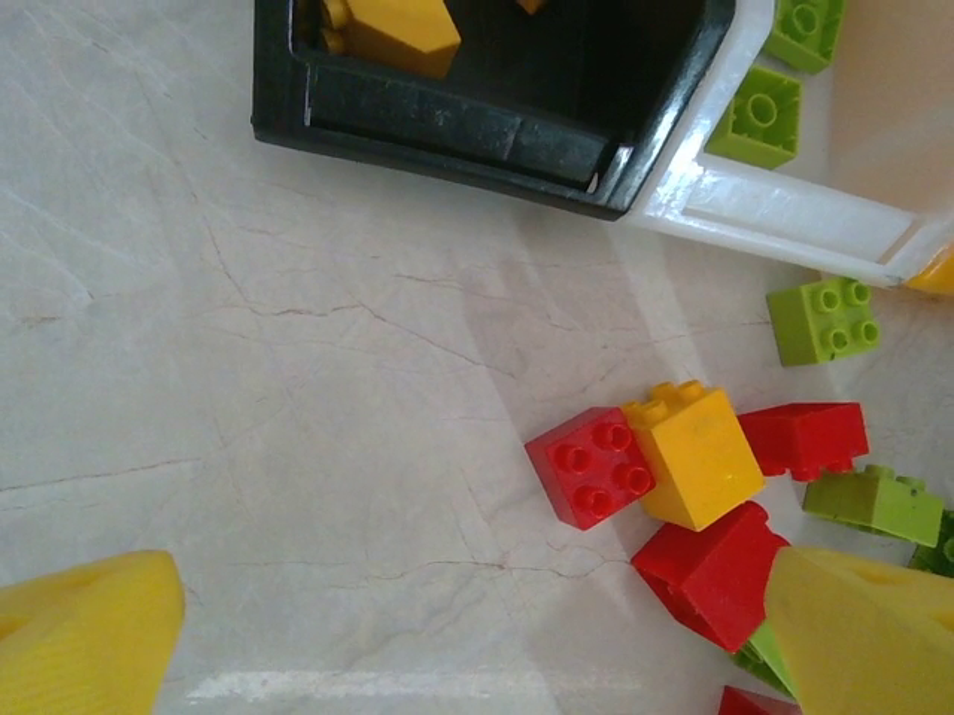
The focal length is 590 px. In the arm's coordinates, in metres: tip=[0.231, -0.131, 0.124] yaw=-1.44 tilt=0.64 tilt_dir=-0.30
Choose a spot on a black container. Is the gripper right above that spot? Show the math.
Black container: pixel (558, 134)
Going straight down, the gripper lands at: (375, 501)
Error right in the picture ≈ 0.047 m
Error up in the picture ≈ 0.113 m
Picture right, in the arm's axes = (cos(yaw), sin(yaw)) = (cos(-1.44), sin(-1.44)) = (0.130, -0.991)
Picture up, in the arm's axes = (-sin(yaw), cos(yaw)) = (0.991, 0.130)
Move = error right * picture right + error up * picture up = 0.047 * (0.130, -0.991) + 0.113 * (0.991, 0.130) = (0.118, -0.032) m
Goal = tip + move = (0.231, -0.131) + (0.118, -0.032) = (0.349, -0.163) m
Length of the move = sqrt(0.118^2 + (-0.032)^2) = 0.122 m
Lined up (within 0.02 m)? 0.122 >= 0.02, so no
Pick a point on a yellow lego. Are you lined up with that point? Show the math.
Yellow lego: pixel (690, 438)
Going straight down, the gripper lands at: (375, 501)
Error right in the picture ≈ 0.098 m
Error up in the picture ≈ 0.020 m
Picture right, in the arm's axes = (cos(yaw), sin(yaw)) = (cos(-1.44), sin(-1.44)) = (0.130, -0.991)
Picture up, in the arm's axes = (-sin(yaw), cos(yaw)) = (0.991, 0.130)
Move = error right * picture right + error up * picture up = 0.098 * (0.130, -0.991) + 0.020 * (0.991, 0.130) = (0.033, -0.095) m
Goal = tip + move = (0.231, -0.131) + (0.033, -0.095) = (0.264, -0.226) m
Length of the move = sqrt(0.033^2 + (-0.095)^2) = 0.101 m
Lined up (within 0.02 m)? 0.101 >= 0.02, so no
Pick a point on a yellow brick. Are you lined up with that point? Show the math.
Yellow brick: pixel (409, 36)
Going straight down, the gripper lands at: (375, 501)
Error right in the picture ≈ 0.003 m
Error up in the picture ≈ 0.142 m
Picture right, in the arm's axes = (cos(yaw), sin(yaw)) = (cos(-1.44), sin(-1.44)) = (0.130, -0.991)
Picture up, in the arm's axes = (-sin(yaw), cos(yaw)) = (0.991, 0.130)
Move = error right * picture right + error up * picture up = 0.003 * (0.130, -0.991) + 0.142 * (0.991, 0.130) = (0.141, 0.015) m
Goal = tip + move = (0.231, -0.131) + (0.141, 0.015) = (0.372, -0.116) m
Length of the move = sqrt(0.141^2 + 0.015^2) = 0.142 m
Lined up (within 0.02 m)? 0.142 >= 0.02, so no
